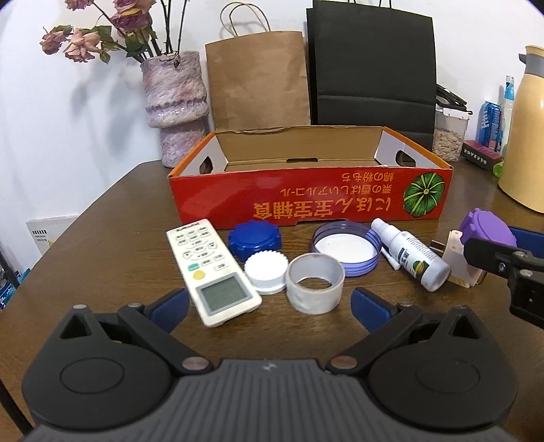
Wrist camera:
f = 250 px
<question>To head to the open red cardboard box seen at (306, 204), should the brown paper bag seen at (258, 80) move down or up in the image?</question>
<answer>down</answer>
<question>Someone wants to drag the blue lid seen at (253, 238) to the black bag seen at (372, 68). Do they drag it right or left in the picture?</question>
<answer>right</answer>
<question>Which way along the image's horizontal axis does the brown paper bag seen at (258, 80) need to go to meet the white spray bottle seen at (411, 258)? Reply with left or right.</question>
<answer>right</answer>
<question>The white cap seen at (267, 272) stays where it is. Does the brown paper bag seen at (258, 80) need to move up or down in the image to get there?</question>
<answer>down</answer>
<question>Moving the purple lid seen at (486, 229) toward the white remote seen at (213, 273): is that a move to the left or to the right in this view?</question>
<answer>left</answer>
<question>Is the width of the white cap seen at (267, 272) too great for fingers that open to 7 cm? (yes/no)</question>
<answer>no</answer>
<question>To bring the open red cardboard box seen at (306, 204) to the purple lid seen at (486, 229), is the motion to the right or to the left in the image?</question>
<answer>right</answer>
